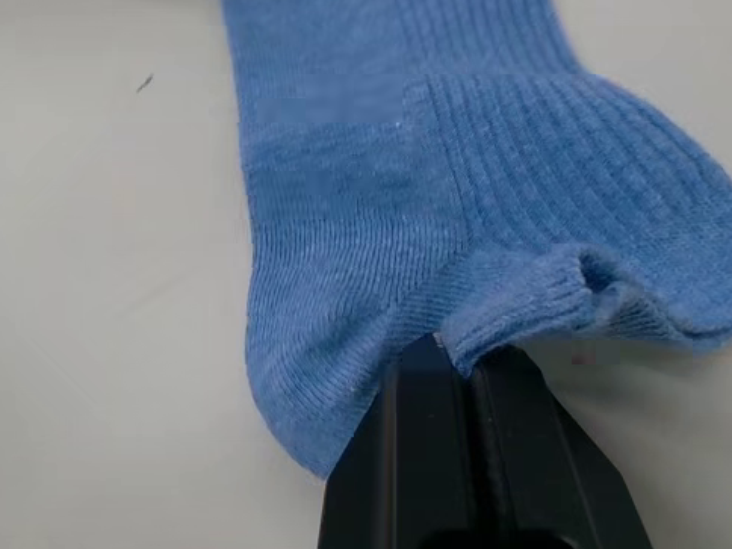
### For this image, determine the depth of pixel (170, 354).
11.3 cm

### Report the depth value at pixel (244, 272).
11.6 cm

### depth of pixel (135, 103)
14.0 cm

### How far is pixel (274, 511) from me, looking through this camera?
9.9 cm

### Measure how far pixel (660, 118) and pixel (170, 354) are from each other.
10.2 cm

